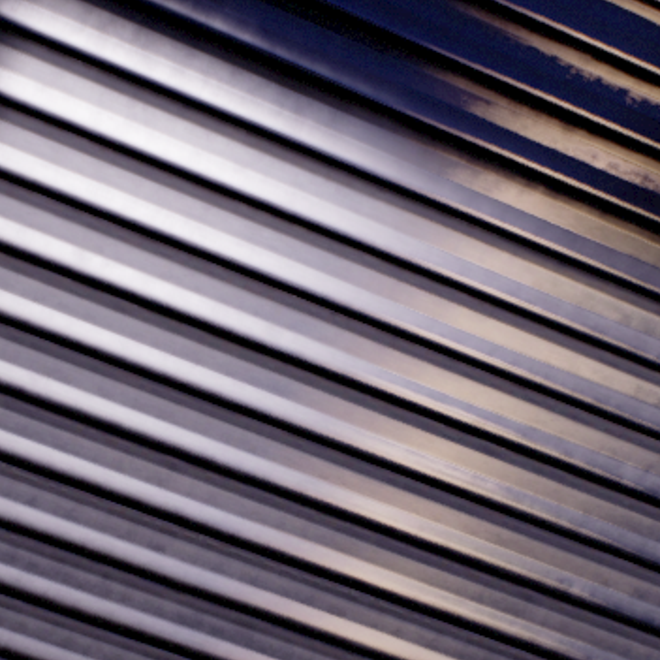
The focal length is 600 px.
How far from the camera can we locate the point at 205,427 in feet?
4.08

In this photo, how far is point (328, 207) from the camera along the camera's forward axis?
132 centimetres

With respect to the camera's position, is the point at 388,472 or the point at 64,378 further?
the point at 388,472

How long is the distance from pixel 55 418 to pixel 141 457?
0.20 m

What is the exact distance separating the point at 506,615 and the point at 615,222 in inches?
34.8

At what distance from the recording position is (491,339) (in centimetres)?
136

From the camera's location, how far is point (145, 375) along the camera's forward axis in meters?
1.23

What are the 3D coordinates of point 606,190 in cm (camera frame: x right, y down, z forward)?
(57, -27, 142)

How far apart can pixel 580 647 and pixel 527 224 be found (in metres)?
0.95

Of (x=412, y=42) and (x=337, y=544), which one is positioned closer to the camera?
(x=337, y=544)

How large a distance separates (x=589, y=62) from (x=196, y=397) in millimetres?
1070

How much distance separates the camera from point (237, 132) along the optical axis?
130 centimetres

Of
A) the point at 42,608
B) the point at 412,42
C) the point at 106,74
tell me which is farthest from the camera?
the point at 412,42

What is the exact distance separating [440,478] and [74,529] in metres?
0.80

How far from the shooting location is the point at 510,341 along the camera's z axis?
1361mm

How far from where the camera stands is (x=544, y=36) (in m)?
1.42

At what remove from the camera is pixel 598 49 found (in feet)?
4.72

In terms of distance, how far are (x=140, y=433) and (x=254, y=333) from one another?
32cm

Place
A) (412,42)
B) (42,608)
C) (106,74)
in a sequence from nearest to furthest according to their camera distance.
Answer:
(42,608)
(106,74)
(412,42)

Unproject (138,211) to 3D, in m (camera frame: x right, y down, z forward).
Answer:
(-0.40, -0.23, 1.26)

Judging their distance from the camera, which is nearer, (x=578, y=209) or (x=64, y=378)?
(x=64, y=378)

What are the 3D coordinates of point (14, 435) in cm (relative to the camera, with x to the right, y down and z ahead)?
(-67, 22, 118)

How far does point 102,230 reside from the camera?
49.0 inches
